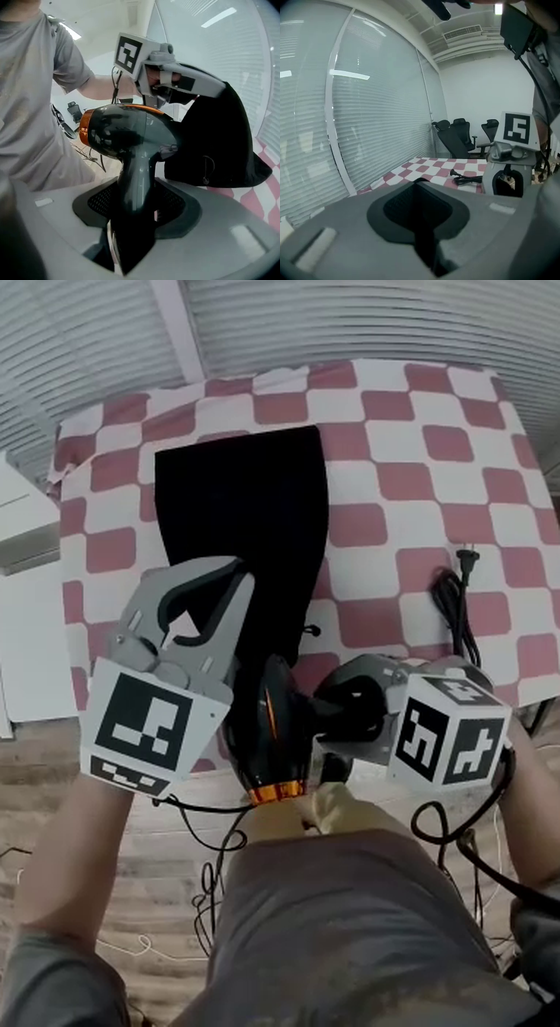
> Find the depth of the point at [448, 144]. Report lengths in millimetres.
924 mm.
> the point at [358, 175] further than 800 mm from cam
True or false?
False.
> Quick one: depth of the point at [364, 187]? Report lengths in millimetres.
367 mm.
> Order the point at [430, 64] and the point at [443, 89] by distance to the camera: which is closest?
The point at [430, 64].
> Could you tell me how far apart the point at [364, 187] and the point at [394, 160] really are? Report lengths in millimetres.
274 mm.
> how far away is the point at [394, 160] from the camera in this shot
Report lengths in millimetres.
581 mm.
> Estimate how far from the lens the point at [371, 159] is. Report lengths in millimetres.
432 mm.
